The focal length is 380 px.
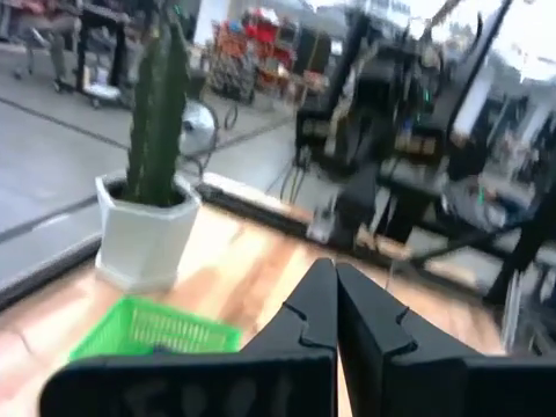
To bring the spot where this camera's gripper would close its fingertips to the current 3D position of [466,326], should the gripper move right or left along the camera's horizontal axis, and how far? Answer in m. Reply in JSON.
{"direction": "right", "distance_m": 0.304}

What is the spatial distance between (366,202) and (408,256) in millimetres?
145

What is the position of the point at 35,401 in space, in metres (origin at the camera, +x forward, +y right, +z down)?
(0.371, -0.232, 0.185)

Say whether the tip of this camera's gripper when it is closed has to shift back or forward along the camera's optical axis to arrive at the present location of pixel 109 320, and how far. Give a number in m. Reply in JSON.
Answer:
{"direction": "forward", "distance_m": 0.318}

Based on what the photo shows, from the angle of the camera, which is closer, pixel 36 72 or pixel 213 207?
pixel 213 207

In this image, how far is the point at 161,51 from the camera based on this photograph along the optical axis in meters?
0.462

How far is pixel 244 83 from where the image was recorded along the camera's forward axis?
4488mm

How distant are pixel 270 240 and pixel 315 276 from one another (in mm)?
625

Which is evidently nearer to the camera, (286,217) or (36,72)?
(286,217)

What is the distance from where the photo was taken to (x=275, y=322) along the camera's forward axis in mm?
69

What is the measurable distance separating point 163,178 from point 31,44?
4289mm

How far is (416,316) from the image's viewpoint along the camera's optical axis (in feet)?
0.229

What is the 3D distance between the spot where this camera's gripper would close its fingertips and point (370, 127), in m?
0.377

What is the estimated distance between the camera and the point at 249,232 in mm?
725

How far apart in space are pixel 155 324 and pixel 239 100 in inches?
171.59

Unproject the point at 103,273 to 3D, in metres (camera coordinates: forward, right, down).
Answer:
(0.541, -0.243, 0.092)

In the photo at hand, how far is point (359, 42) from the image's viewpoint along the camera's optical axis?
1174mm

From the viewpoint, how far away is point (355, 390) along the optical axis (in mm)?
79

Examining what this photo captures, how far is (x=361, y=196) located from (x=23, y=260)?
163.6cm

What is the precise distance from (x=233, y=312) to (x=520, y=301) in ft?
1.806

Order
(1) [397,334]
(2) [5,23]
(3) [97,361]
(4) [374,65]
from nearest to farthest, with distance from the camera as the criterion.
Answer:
(3) [97,361]
(1) [397,334]
(4) [374,65]
(2) [5,23]

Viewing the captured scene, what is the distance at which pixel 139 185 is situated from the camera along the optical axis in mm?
519

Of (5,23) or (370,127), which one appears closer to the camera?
(370,127)

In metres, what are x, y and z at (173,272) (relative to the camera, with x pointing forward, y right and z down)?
(0.576, -0.157, 0.097)

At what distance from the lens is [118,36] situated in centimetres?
357.5

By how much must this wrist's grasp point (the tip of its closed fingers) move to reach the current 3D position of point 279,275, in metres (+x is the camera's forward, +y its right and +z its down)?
(0.522, -0.014, 0.091)

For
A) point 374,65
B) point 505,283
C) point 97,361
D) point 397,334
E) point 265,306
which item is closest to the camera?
point 97,361
